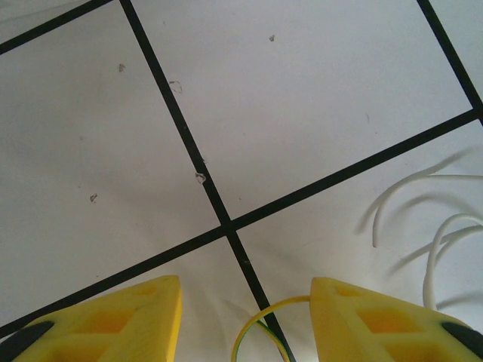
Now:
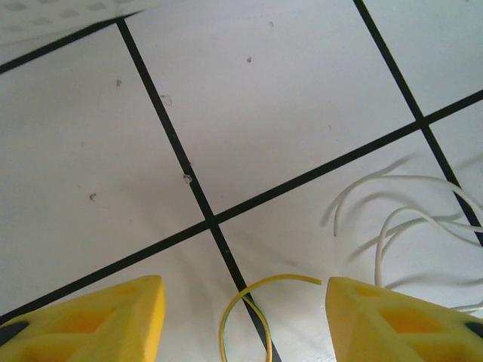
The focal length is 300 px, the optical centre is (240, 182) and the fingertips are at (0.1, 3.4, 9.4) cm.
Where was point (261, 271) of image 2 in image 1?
[286, 286]
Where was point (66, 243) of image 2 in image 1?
[65, 249]
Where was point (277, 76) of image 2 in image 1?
[305, 57]
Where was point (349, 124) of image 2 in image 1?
[390, 113]
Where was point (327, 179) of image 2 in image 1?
[364, 178]
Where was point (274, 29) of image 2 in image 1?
[301, 0]
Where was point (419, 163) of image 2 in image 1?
[476, 160]
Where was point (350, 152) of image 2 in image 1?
[391, 147]
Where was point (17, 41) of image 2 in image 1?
[11, 19]
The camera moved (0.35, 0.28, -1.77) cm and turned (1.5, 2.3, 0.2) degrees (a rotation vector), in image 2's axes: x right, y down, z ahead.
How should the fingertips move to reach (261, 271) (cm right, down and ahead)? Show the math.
Match in image 1: (286, 286)
Lens distortion: small
Corrected for the turn = (286, 286) rotated by (-1.5, -2.3, -0.2) degrees = (274, 294)
Shift in y = 294 - 271 = 23 px
Pixels from centre = 294 - 182 = 112 px
Depth = (focal length * move down - pixels from centre * move ahead) / shift = (300 * 0.28 - 112 * (-1.77)) / 23 = (84 - (-198.24)) / 23 = 282.24 / 23 = 12.3 cm
Right of the camera = (x - centre x) * depth / focal length = (261 - 240) * 12.3 / 300 = 0.9 cm
Down from the camera = (y - centre y) * depth / focal length = (271 - 182) * 12.3 / 300 = 3.6 cm
Offset = (right, down, depth) - fingertips = (0.9, 3.6, 12.3) - (0.1, 3.4, 9.4) = (0.8, 0.2, 2.9) cm
Between the fingers? no
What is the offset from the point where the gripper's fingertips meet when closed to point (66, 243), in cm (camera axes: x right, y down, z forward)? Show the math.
Match in image 1: (65, 249)
Lens distortion: small
Corrected for the turn = (65, 249) rotated by (-1.5, -2.3, -0.2) degrees = (48, 260)
Shift in x = 48 - 66 = -18 px
Pixels from centre = 48 - 240 = -192 px
Depth = (focal length * move right - pixels from centre * move ahead) / shift = (300 * 0.35 - (-192) * (-1.77)) / (-18) = (105 - 339.84) / (-18) = -234.84 / (-18) = 13.0 cm
Right of the camera = (x - centre x) * depth / focal length = (66 - 240) * 13.0 / 300 = -7.5 cm
Down from the camera = (y - centre y) * depth / focal length = (243 - 182) * 13.0 / 300 = 2.6 cm
Offset = (right, down, depth) - fingertips = (-7.5, 2.6, 13.0) - (0.1, 3.4, 9.4) = (-7.6, -0.8, 3.6) cm
Between the fingers? no
